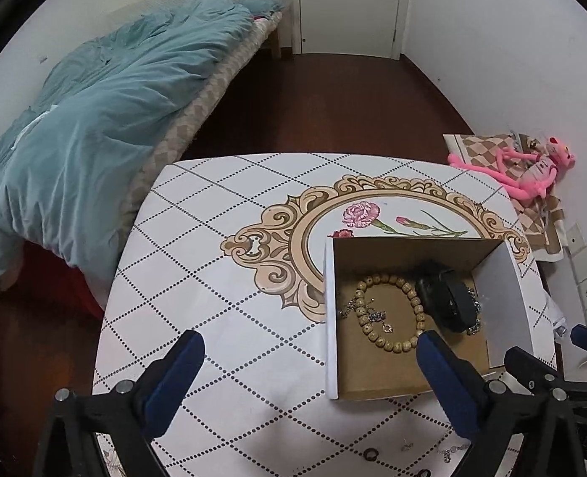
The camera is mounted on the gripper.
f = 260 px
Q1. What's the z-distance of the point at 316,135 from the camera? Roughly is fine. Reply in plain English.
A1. The camera is separated from the point at 316,135 by 112 cm.

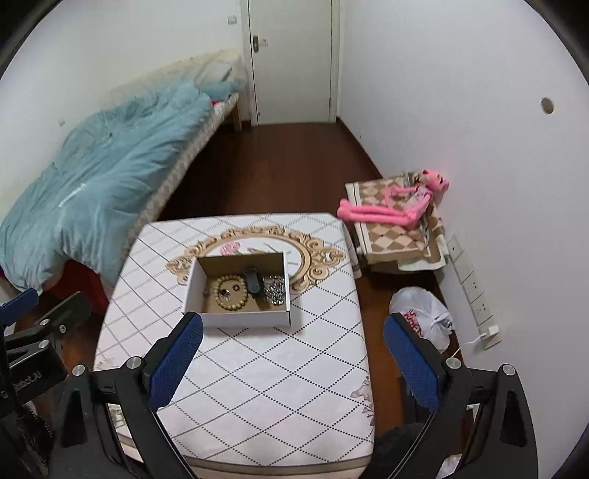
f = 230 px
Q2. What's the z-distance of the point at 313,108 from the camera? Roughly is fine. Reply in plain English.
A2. The camera is separated from the point at 313,108 by 212 cm.

